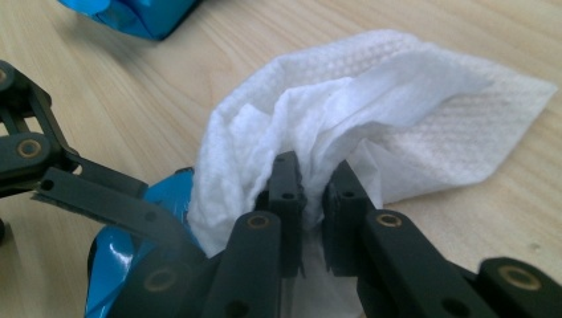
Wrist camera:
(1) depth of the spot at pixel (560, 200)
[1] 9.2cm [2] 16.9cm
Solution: [1] 9.2cm
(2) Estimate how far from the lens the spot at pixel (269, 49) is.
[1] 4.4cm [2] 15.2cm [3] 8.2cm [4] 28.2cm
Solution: [2] 15.2cm
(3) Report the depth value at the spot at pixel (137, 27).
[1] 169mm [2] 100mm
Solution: [1] 169mm
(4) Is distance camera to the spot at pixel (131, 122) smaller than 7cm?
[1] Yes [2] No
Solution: [2] No
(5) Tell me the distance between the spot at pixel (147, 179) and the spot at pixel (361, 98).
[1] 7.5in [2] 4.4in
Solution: [2] 4.4in
